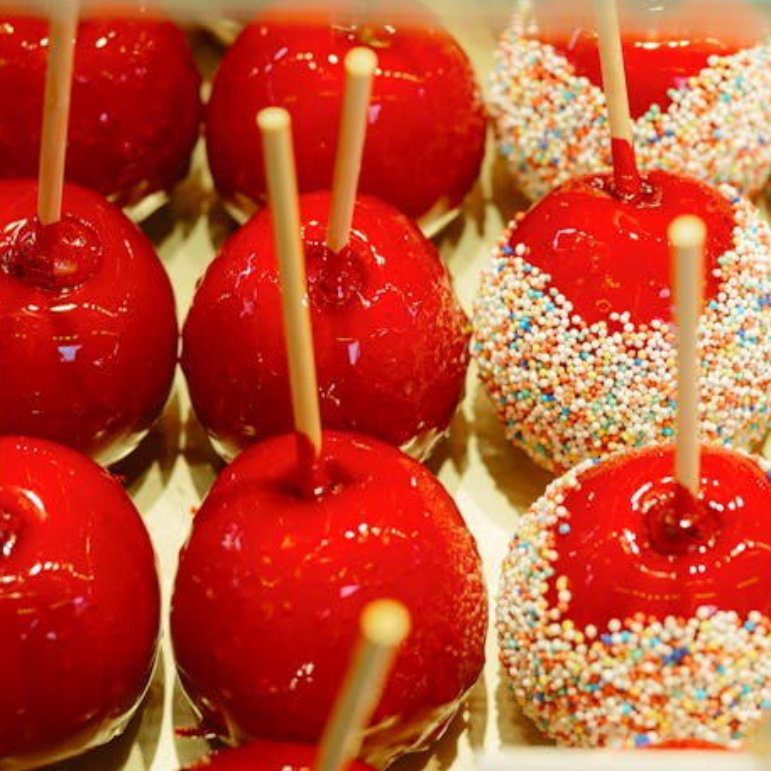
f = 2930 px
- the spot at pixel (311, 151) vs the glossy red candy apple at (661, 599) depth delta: 4.2 inches
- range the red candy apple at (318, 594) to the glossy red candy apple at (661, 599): 3.0 inches
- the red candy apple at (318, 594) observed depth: 25.6 inches
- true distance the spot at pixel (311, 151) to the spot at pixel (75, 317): 3.4 inches
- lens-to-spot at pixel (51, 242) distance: 27.8 inches
